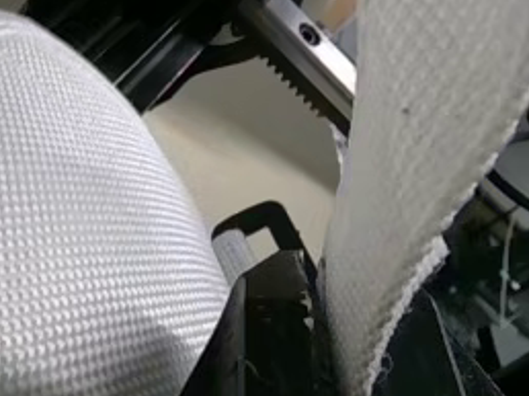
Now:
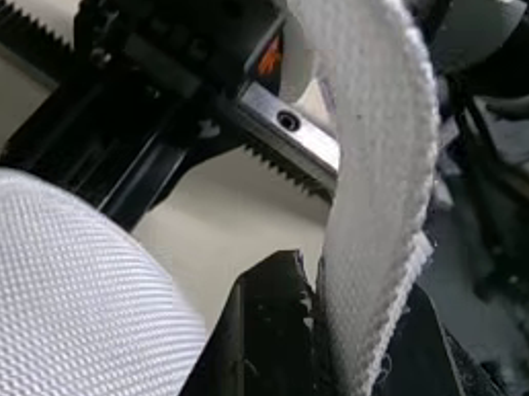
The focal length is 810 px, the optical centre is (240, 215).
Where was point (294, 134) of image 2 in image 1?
[313, 48]
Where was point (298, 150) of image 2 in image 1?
[315, 66]
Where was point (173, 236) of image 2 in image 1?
[163, 149]
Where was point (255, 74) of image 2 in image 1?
out of view
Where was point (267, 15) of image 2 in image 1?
out of view
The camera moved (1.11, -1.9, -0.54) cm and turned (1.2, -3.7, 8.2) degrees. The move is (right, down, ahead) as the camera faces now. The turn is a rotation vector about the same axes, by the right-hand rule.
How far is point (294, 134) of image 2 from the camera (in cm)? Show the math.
In image 1: (313, 48)
Lens distortion: small
Corrected for the turn = (313, 48) rotated by (-1.2, 3.7, -8.2) degrees = (342, 52)
Parallax in y = 52 - 134 = -82 px
Pixels from centre = 52 - 215 = -163 px
Depth = (focal length * move down - pixels from centre * move ahead) / parallax = (810 * (-1.9) - (-163) * (-0.54)) / (-82) = (-1539 - 88.02) / (-82) = -1627.02 / (-82) = 19.8 cm
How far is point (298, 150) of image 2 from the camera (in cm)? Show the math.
In image 1: (315, 66)
Lens distortion: small
Corrected for the turn = (315, 66) rotated by (-1.2, 3.7, -8.2) degrees = (347, 69)
Parallax in y = 69 - 150 = -81 px
Pixels from centre = 69 - 215 = -146 px
Depth = (focal length * move down - pixels from centre * move ahead) / parallax = (810 * (-1.9) - (-146) * (-0.54)) / (-81) = (-1539 - 78.84) / (-81) = -1617.84 / (-81) = 20.0 cm
